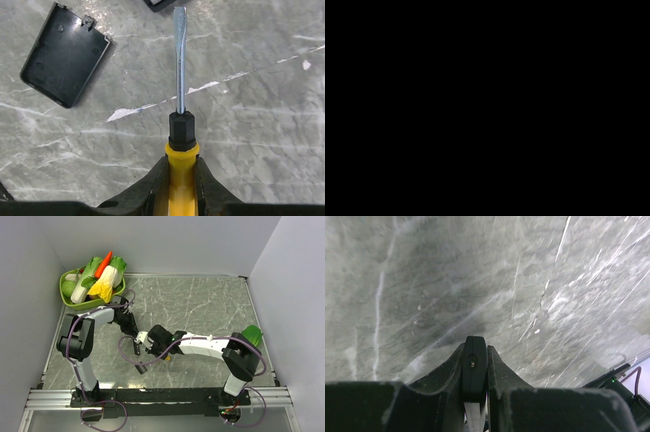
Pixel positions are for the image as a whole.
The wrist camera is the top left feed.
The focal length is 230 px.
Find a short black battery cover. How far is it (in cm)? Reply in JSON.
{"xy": [64, 55], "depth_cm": 15.1}
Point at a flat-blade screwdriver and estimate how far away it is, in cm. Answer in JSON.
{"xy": [182, 130], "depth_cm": 11.6}
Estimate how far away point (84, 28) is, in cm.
14.8
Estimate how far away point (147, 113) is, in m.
0.171
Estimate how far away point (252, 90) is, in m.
0.169
